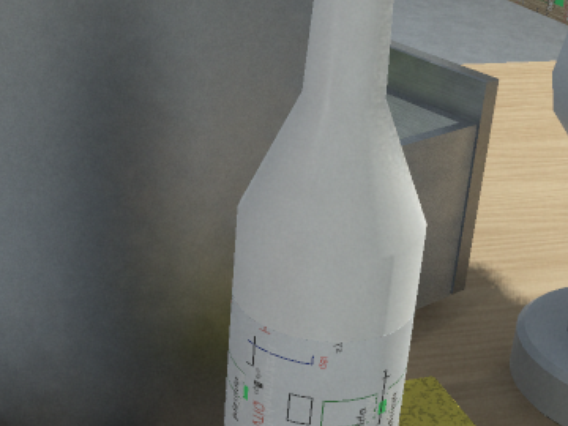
1. What distance is there between the bottle at (322, 298) and point (199, 377)?
Options: 5.7 centimetres | 17.0 centimetres | 8.2 centimetres | 11.8 centimetres
17.0 centimetres
2. Estimate depth: the bottle at (322, 298).
Options: 85.5 centimetres | 20.5 centimetres | 174.6 centimetres | 41.9 centimetres
41.9 centimetres
3. Can you tell how far point (144, 281) is from the camera?
Options: 75.0 centimetres | 51.8 centimetres
51.8 centimetres
4. If you measured straight from point (351, 343) to point (174, 368) with a ruler, what would you get?
Options: 15.3 centimetres | 24.6 centimetres
15.3 centimetres
5. Point (179, 365) vs point (286, 379): how much deeper into the scene is the first?
Options: 31.7 centimetres | 11.9 centimetres | 19.4 centimetres
11.9 centimetres
